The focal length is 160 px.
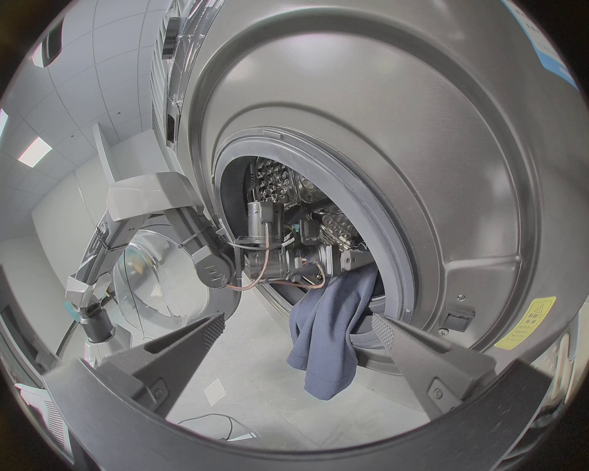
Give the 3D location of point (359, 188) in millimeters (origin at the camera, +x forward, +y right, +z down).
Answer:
(81, 35, -25)

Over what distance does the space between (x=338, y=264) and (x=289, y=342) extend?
0.53 meters

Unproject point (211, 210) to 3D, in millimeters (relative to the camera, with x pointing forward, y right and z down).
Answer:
(339, -192, -55)

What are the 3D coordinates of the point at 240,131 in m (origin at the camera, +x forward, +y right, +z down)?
(0.122, -0.048, -0.091)

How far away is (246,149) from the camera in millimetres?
125

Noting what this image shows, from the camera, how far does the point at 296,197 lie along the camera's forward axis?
0.57 meters

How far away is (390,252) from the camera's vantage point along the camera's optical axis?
86 mm

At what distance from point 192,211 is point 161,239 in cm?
19.1

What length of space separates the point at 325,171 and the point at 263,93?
0.234ft

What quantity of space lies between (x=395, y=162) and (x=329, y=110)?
0.04 meters

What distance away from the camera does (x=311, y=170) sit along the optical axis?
95 mm

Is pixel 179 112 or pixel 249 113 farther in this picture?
pixel 179 112

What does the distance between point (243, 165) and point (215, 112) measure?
9.0 cm

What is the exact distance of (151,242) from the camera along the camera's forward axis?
0.999 ft

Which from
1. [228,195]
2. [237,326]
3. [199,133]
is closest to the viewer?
[199,133]

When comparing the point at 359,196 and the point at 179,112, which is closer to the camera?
the point at 359,196

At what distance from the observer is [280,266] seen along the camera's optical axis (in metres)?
0.22

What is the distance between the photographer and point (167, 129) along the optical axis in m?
0.23

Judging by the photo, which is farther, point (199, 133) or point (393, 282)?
point (199, 133)

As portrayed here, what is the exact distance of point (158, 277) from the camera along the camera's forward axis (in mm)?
347

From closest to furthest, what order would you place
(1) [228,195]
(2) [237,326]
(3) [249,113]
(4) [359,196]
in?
(4) [359,196] → (3) [249,113] → (1) [228,195] → (2) [237,326]

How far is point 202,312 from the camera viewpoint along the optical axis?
0.41m

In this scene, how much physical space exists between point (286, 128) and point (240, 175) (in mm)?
164
